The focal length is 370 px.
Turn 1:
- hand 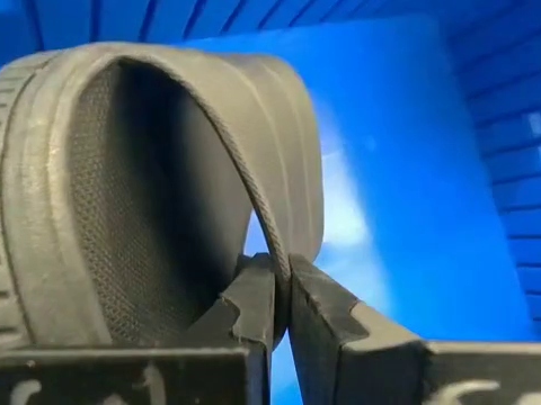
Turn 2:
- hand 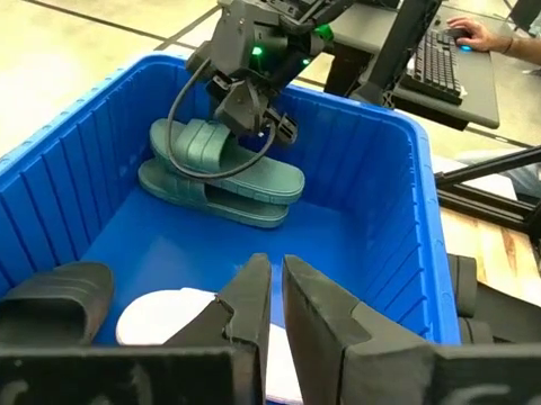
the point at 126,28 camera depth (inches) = 109.7
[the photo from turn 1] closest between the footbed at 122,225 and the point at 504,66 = footbed at 122,225
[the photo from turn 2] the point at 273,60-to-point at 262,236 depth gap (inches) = 5.6
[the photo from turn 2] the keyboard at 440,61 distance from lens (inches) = 40.3
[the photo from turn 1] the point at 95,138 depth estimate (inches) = 3.4
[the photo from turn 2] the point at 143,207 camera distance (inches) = 22.4
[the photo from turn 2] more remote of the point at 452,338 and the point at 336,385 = point at 452,338
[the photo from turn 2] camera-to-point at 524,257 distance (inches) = 27.1
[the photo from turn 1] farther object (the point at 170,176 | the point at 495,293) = point at 495,293
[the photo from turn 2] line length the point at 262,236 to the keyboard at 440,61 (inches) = 30.7
